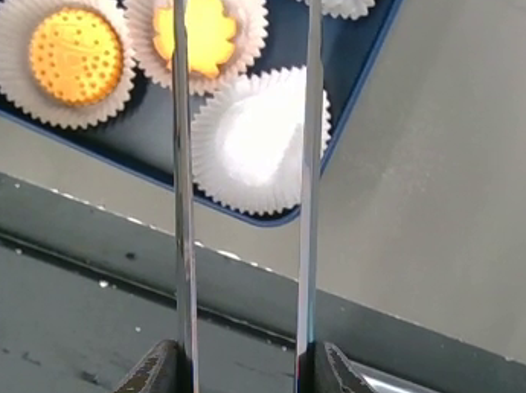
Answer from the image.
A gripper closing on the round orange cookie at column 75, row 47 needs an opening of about 0.051 m.
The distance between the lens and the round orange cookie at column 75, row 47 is 0.313 m.
